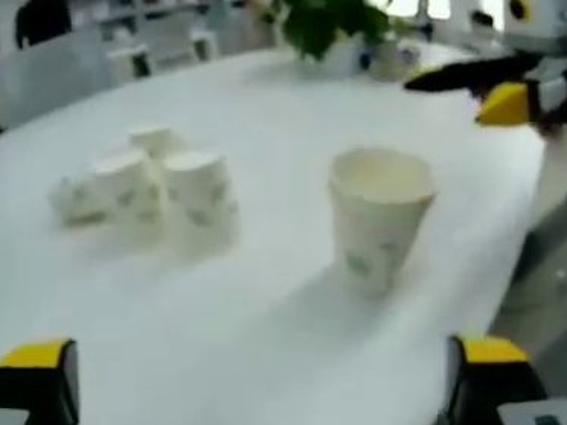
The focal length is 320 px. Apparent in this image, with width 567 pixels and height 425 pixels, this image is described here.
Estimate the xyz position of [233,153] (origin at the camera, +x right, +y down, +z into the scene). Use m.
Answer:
(-0.070, -0.085, 0.455)

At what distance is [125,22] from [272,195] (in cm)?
528.0

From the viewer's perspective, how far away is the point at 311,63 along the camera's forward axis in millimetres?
1032

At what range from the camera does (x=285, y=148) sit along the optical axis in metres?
0.456

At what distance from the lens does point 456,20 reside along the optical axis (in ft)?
13.634

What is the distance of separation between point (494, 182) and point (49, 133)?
93.5 centimetres

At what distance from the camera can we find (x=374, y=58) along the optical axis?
765mm

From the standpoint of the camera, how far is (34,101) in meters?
0.822

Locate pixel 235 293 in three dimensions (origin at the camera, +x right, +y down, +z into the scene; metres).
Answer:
(-0.037, 0.063, 0.246)

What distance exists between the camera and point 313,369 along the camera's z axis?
0.625ft

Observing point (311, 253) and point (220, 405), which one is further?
point (311, 253)

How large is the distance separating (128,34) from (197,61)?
2.475m

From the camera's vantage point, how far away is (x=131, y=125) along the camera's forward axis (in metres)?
0.604

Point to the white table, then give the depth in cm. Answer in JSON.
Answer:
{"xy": [188, 395], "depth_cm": 17.5}

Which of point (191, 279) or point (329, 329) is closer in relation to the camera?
point (329, 329)

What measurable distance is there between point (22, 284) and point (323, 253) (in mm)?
302

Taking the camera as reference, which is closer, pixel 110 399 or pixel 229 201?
pixel 110 399

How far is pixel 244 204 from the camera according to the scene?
1.132ft
